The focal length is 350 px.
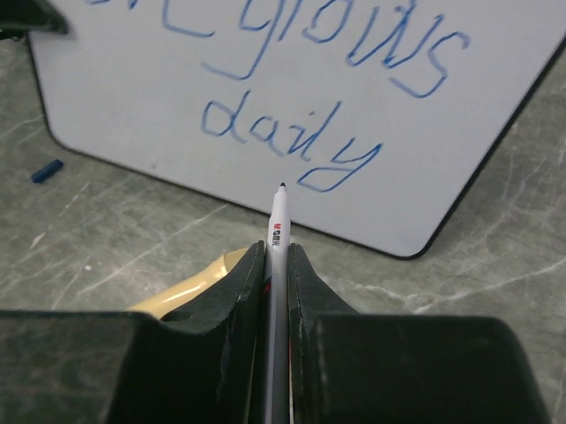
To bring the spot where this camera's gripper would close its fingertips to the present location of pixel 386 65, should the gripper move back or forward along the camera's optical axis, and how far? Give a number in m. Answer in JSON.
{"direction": "forward", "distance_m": 0.102}

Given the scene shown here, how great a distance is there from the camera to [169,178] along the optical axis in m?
0.384

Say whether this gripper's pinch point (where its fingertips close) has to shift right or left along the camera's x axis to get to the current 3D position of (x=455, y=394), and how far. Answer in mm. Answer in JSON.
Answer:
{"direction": "right", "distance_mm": 20}

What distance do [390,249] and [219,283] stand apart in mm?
292

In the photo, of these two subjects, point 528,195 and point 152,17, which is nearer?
point 152,17

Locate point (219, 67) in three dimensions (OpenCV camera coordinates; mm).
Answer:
(-59, -120, 290)

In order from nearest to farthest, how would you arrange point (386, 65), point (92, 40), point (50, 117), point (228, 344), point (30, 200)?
1. point (228, 344)
2. point (386, 65)
3. point (92, 40)
4. point (50, 117)
5. point (30, 200)

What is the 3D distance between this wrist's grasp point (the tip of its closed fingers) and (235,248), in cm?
25.5

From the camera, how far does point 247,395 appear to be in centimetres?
9.1

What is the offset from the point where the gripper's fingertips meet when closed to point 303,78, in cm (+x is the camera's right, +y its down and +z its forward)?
(1.6, -12.4, 12.7)

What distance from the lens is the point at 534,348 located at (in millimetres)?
324

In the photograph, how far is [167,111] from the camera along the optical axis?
1.085 ft

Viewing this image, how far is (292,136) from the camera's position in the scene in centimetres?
31.4

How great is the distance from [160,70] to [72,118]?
128 mm

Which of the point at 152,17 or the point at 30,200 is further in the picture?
the point at 30,200

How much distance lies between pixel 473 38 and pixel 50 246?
497mm

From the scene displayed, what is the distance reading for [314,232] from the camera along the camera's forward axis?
38.9cm

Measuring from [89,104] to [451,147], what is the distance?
341mm

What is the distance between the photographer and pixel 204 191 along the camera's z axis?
386mm

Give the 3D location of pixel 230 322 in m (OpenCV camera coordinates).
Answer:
(-0.012, 0.023, 0.072)

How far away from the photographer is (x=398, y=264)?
36.5 cm

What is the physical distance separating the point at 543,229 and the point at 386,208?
171 mm

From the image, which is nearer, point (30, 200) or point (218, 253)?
point (218, 253)

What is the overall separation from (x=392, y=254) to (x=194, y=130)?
0.786 feet

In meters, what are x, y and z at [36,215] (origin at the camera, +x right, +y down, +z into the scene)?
(-0.332, 0.008, 0.451)

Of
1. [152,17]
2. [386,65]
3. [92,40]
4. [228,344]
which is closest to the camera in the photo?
[228,344]

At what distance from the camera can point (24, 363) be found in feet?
0.105
